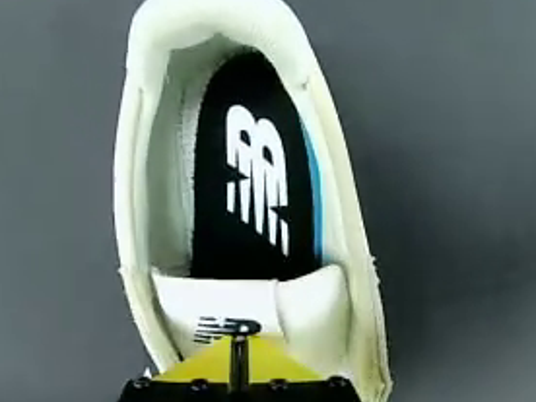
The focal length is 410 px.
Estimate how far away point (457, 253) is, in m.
0.206
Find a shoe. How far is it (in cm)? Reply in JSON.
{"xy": [237, 210], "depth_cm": 14.4}
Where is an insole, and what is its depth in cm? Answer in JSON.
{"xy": [249, 167], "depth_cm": 13.9}
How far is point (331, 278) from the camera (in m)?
0.119
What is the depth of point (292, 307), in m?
0.114
